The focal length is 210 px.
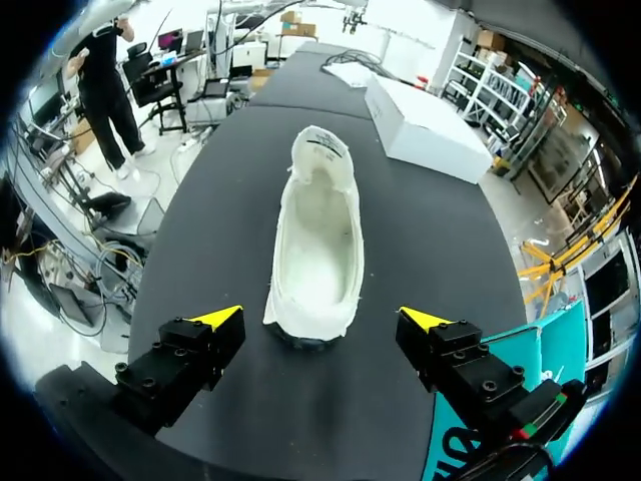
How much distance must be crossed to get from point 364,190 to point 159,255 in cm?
34.2

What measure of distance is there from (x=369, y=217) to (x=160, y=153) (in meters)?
1.975

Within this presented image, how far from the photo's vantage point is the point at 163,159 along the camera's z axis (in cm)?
134.2

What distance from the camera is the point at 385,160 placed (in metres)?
0.420

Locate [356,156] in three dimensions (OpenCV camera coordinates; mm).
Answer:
(69, -163, 408)

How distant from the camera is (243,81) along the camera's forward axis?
1671 millimetres

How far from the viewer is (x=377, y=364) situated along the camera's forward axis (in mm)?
214

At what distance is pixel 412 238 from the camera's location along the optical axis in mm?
320

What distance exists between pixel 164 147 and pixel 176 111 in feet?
2.488

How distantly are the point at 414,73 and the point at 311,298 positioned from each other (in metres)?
5.126

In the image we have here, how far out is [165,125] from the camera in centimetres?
157.3

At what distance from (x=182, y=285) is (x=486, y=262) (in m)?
0.512

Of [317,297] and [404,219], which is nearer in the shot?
[317,297]

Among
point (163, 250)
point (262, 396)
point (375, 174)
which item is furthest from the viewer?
point (375, 174)

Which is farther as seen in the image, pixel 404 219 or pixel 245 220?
pixel 404 219

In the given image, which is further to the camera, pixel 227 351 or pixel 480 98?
pixel 480 98

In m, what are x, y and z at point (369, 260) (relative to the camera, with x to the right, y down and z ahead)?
(0.064, 0.032, 0.286)

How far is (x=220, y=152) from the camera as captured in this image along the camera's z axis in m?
0.358

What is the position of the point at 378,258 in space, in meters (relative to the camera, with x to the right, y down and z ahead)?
(0.078, 0.030, 0.290)

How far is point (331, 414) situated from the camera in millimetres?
175

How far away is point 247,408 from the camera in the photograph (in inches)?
6.47

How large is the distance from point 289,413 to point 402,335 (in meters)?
0.177

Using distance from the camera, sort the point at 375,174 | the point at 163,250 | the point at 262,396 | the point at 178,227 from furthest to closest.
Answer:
the point at 375,174, the point at 178,227, the point at 163,250, the point at 262,396
